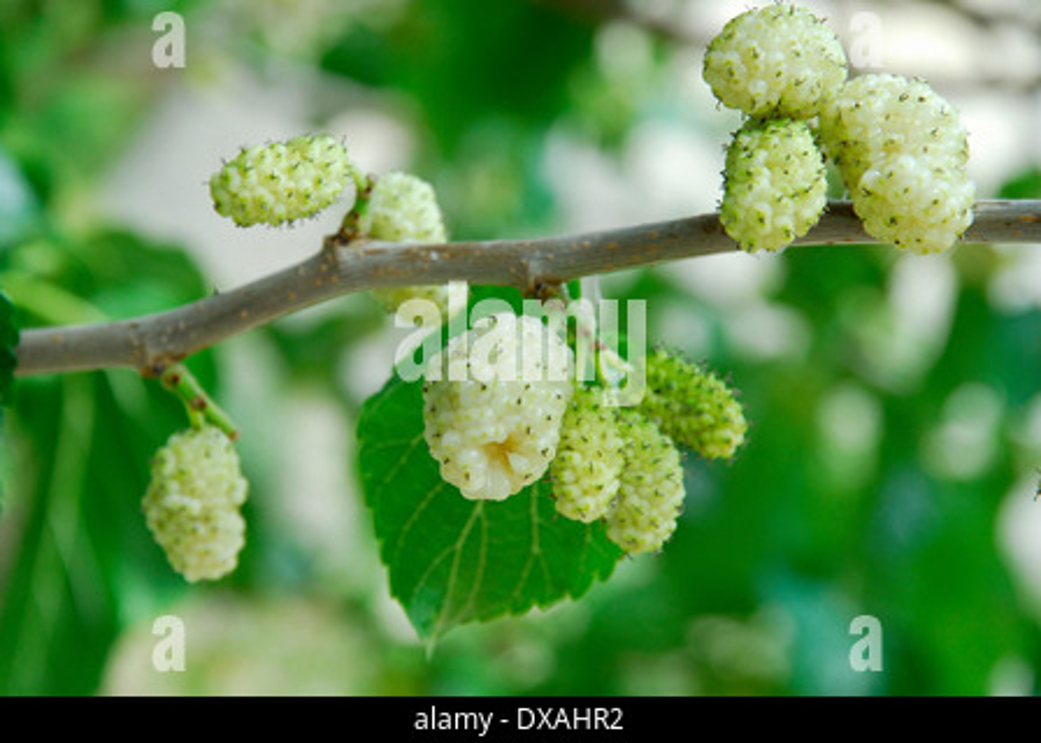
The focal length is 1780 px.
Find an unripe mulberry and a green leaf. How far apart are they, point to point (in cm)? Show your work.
Unripe mulberry: pixel (498, 405), depth: about 19.0 cm
Green leaf: pixel (463, 532), depth: about 22.4 cm
Offset in the image plane: about 1.7 cm
Depth offset = 22.4 - 19.0 = 3.4 cm
Total distance = sqrt(offset in the image plane^2 + depth offset^2) = sqrt(1.7^2 + 3.4^2) = 3.8 cm
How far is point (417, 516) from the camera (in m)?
0.223
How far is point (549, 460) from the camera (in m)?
0.193
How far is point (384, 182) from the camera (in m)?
0.223
